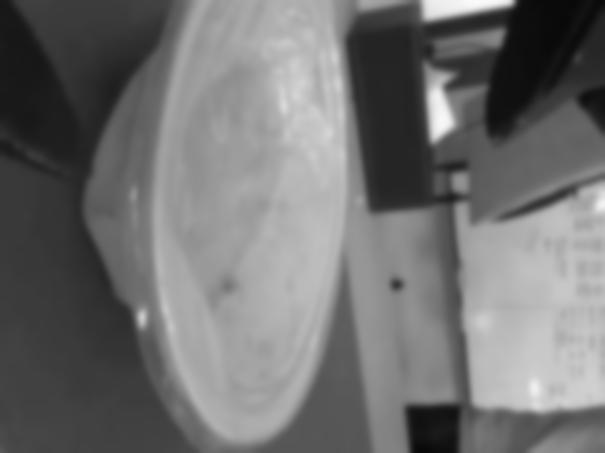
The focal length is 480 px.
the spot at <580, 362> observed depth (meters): 2.800
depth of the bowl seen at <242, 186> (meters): 0.232
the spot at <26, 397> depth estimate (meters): 0.161
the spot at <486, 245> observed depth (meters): 2.806
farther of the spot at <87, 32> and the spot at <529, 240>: spot at <529, 240>
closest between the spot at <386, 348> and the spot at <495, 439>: spot at <386, 348>
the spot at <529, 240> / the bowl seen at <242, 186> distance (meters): 2.826
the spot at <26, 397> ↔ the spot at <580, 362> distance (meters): 3.236
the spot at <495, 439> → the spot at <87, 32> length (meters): 1.256
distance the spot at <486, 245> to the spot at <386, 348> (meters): 2.248
